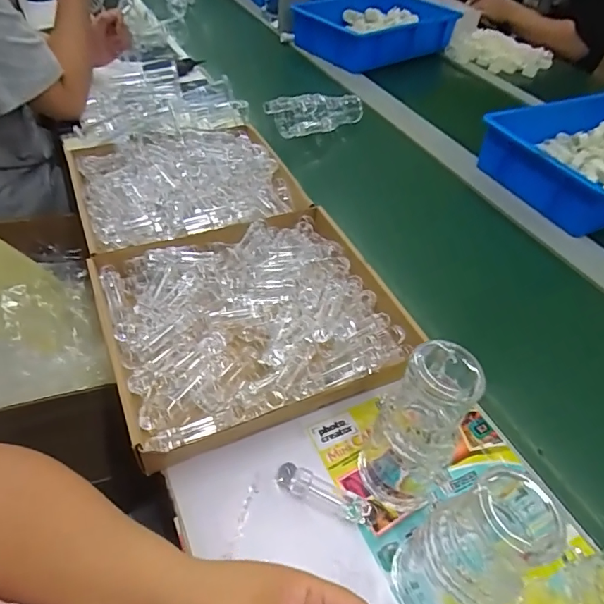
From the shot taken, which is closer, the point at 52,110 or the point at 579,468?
the point at 52,110

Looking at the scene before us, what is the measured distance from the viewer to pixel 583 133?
0.945 metres

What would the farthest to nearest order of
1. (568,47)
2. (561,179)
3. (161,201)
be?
(568,47), (561,179), (161,201)

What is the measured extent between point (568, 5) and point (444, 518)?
1794 mm

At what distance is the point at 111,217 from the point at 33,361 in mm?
284

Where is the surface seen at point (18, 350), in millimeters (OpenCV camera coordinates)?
(-449, 77, 715)

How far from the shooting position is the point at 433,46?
1317 mm

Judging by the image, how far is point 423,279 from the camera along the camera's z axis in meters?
1.049

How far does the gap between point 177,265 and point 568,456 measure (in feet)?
2.956

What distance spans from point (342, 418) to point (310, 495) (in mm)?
91

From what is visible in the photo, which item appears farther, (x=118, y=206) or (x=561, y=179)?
(x=561, y=179)

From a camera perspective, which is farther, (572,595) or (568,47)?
(568,47)

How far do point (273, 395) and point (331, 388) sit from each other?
6.1cm

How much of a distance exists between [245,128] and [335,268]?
1.279 ft

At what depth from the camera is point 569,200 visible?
756 millimetres

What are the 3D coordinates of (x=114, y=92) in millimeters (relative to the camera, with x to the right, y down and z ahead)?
(-342, -380, 849)

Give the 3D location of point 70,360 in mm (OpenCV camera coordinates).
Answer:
(-381, 97, 746)

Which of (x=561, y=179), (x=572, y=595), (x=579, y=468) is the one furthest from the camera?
(x=579, y=468)

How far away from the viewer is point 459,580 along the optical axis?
292 millimetres

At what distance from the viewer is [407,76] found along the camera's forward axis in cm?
140.2

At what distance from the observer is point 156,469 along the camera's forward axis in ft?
1.367

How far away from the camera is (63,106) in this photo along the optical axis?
0.840 metres

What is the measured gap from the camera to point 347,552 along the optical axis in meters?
0.398
